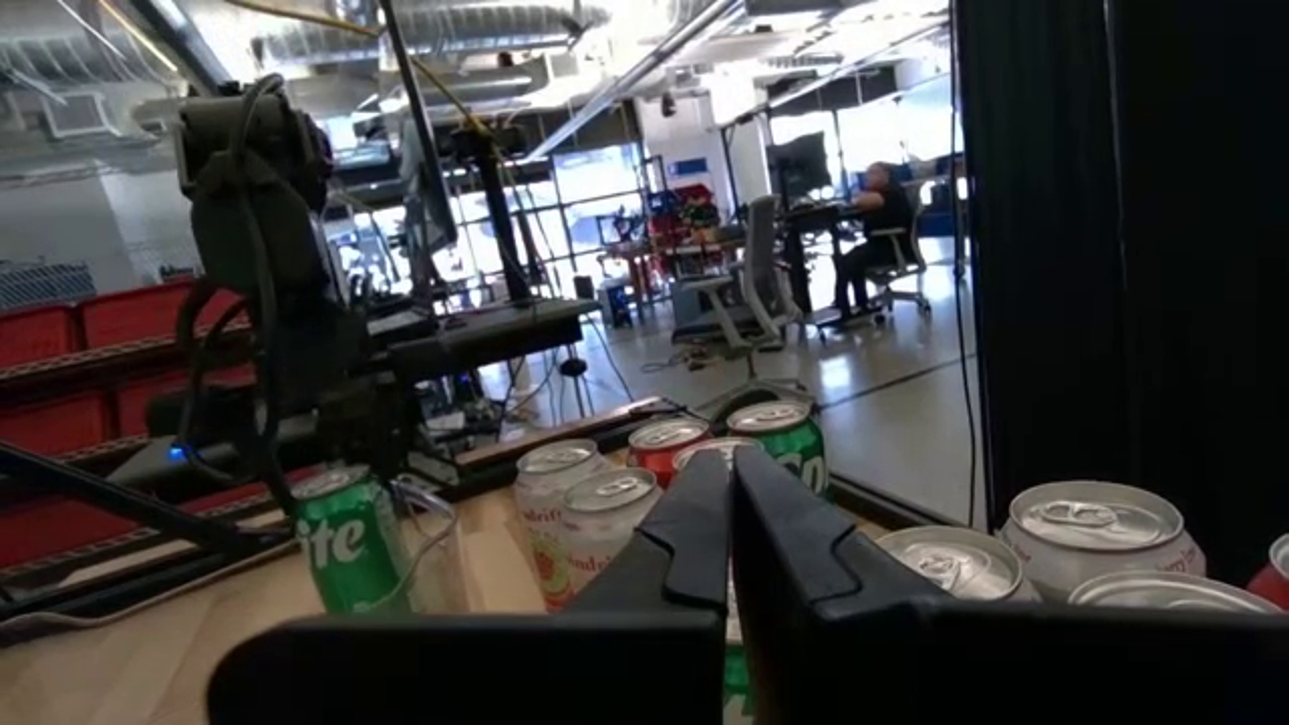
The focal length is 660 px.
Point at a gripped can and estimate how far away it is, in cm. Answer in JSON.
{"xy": [611, 502], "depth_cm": 35.2}
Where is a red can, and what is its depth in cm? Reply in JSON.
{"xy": [665, 436], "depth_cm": 43.8}
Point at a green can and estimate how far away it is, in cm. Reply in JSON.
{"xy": [776, 421], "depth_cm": 42.6}
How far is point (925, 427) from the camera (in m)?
2.733
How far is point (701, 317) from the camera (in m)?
3.928
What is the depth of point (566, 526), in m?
0.351
